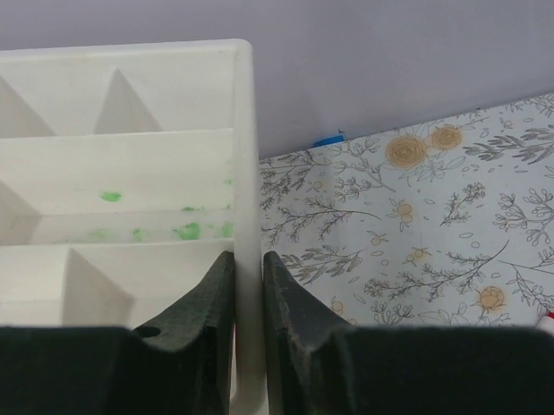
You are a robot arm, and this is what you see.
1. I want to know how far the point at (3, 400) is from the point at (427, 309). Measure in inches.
14.1 in.
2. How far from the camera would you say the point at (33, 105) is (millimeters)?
203 mm.
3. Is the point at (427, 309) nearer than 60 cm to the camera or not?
Yep.
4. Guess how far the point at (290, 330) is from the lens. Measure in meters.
0.073 m.
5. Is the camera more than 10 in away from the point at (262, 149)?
Yep.
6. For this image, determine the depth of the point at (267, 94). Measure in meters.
0.384 m.
